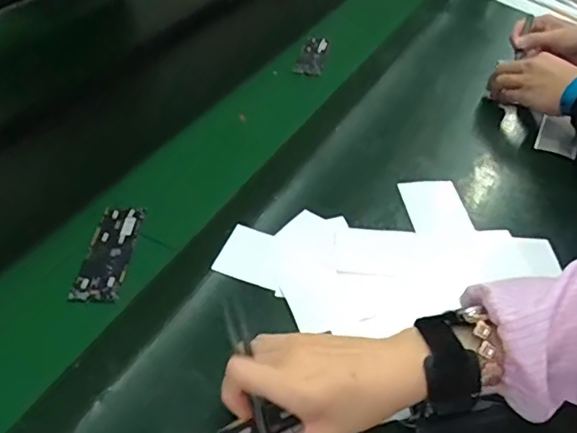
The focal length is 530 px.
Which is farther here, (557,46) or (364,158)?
(557,46)

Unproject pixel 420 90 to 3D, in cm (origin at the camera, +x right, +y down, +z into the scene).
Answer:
(18.6, -17.7, 74.9)

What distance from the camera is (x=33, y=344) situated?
1.534 feet

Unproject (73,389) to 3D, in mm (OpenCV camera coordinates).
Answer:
(-164, 132, 407)

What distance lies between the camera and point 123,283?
0.492 metres

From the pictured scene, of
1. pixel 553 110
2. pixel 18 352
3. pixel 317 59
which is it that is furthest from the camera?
pixel 317 59

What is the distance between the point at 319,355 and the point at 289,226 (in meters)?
0.226

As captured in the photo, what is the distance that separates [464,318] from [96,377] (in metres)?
0.281

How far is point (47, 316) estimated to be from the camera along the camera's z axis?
49.7cm

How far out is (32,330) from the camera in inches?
19.08

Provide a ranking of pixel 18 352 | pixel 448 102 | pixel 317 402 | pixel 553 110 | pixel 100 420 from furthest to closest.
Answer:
1. pixel 448 102
2. pixel 553 110
3. pixel 18 352
4. pixel 100 420
5. pixel 317 402

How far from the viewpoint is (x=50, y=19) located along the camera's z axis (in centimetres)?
120.7

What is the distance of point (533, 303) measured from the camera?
343mm

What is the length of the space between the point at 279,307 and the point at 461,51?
0.591m

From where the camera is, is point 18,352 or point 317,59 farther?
point 317,59

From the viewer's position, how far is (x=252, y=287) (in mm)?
483

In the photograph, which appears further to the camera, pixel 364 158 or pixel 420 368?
pixel 364 158

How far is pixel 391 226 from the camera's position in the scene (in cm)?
55.0

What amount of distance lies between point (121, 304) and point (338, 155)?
0.296 meters

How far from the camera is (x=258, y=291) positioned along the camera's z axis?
0.480 metres

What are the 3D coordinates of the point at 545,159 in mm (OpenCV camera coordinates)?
(302, -67, 625)

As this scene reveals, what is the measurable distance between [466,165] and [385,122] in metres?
0.118

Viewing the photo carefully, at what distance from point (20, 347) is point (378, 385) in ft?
1.047
